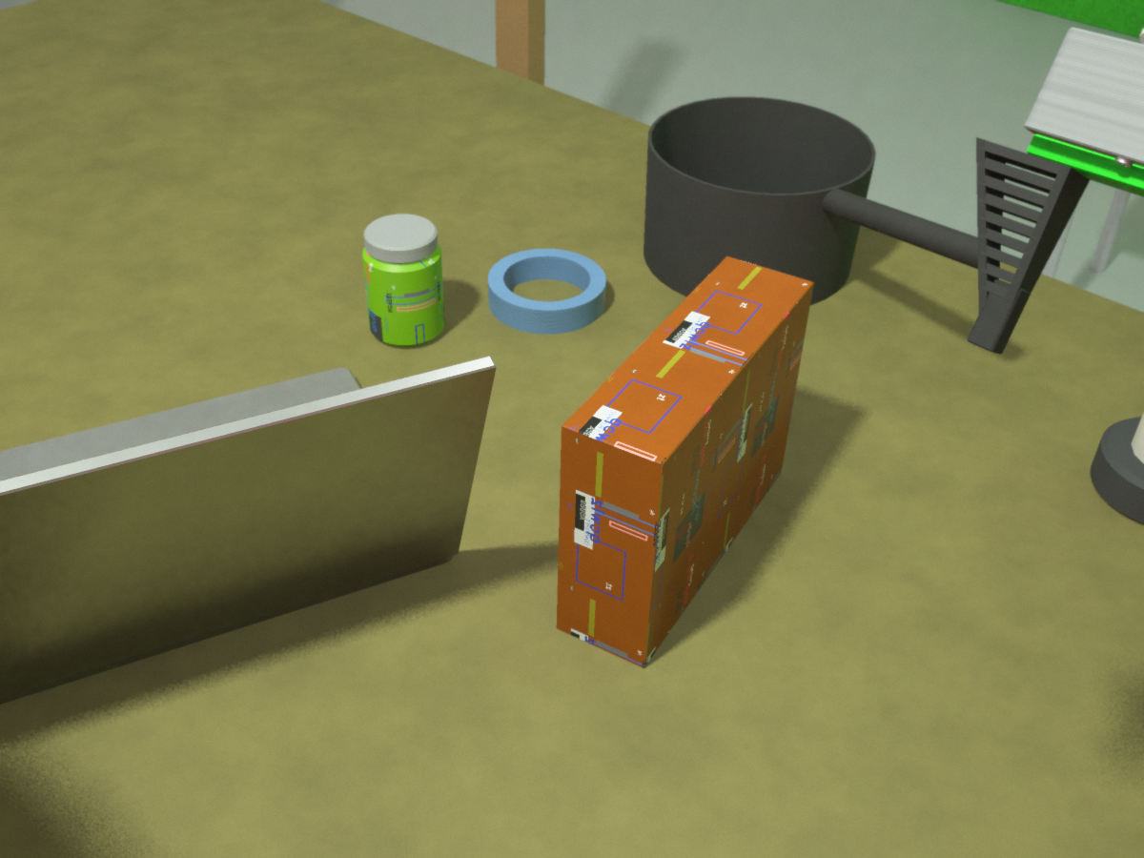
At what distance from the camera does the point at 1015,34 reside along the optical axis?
353.4 cm

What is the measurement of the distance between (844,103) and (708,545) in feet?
8.457

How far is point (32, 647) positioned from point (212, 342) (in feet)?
1.269

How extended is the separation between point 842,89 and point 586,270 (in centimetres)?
235.4

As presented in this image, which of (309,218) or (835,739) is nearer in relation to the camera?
(835,739)

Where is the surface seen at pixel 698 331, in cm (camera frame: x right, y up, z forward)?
(7.7, 6.0, 74.3)

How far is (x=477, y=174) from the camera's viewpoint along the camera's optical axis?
1.260 m

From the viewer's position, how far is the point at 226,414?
914 millimetres

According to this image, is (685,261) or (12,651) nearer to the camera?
(12,651)

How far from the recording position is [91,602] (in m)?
0.659

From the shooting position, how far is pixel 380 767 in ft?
2.241

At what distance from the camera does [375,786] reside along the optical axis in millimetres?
674

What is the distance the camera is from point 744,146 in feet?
3.858

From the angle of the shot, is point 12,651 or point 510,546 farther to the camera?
point 510,546

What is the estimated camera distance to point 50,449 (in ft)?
2.874

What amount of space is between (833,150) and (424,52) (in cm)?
61.3

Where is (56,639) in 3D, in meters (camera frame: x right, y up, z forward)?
(-0.287, -0.117, 0.676)
